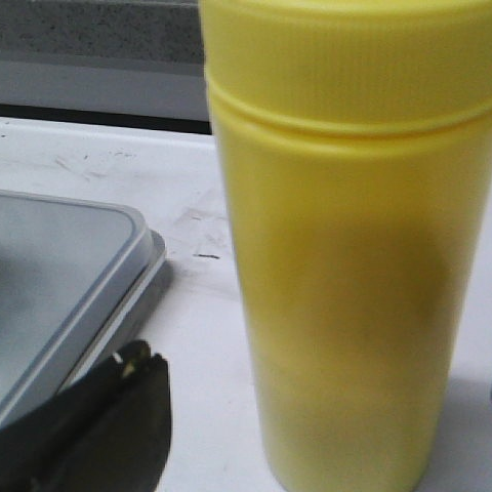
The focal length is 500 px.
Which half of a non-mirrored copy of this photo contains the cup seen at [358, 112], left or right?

right

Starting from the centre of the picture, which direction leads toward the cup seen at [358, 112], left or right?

right

